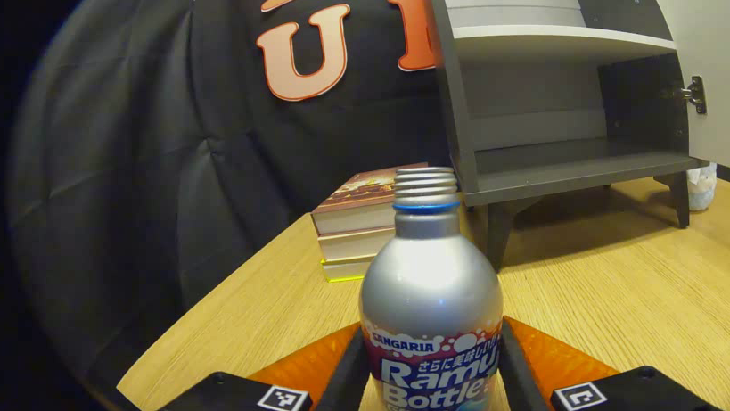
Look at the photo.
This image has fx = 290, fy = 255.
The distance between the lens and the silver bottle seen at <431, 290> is 10 cm.
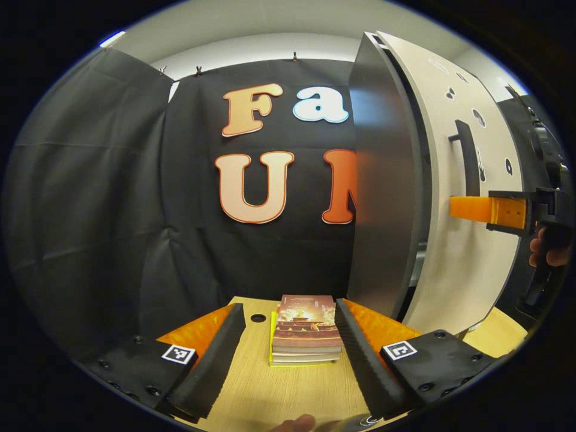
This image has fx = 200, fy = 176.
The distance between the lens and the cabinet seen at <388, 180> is 33 cm.
